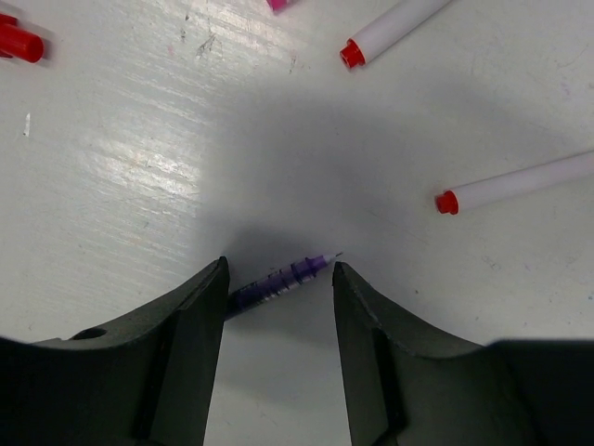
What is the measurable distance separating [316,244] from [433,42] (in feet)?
0.28

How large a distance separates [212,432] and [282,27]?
0.615ft

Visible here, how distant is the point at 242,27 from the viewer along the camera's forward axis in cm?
12.2

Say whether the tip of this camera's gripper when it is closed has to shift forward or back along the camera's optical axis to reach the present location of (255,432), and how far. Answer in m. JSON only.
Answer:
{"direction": "forward", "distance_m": 0.036}

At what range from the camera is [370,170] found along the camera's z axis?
141 mm

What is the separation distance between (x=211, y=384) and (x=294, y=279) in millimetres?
53

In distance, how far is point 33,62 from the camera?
118 mm

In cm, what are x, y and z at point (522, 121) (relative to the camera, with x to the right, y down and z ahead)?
(8.7, -4.0, 13.8)

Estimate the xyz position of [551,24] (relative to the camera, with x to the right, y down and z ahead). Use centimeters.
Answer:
(9.0, -7.1, 12.7)

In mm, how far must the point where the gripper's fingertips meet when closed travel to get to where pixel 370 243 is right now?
39

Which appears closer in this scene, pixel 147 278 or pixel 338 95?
pixel 338 95

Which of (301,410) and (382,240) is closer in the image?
(382,240)

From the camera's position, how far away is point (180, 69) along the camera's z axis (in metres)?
0.12

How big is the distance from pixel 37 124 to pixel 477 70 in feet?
0.53

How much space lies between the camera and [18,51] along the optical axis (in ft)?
0.38

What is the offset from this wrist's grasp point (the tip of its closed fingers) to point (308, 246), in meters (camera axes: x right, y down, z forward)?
(0.011, -0.009, 0.002)

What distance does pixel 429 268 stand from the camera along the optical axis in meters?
0.16

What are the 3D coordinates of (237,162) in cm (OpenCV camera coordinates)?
(-2.2, -2.4, 13.7)

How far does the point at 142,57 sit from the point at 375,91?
0.270 feet

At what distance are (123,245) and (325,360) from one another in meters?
0.10

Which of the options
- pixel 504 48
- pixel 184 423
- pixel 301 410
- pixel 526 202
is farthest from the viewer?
pixel 301 410

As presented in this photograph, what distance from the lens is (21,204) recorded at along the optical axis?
0.14 metres

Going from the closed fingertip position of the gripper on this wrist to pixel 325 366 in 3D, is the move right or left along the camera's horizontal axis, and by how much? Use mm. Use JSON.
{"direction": "right", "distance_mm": 20}

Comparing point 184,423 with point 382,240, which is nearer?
point 184,423

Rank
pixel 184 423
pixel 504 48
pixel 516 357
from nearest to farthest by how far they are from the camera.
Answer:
pixel 516 357 → pixel 184 423 → pixel 504 48

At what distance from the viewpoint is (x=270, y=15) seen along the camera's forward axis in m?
0.12

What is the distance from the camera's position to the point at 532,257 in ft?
0.52
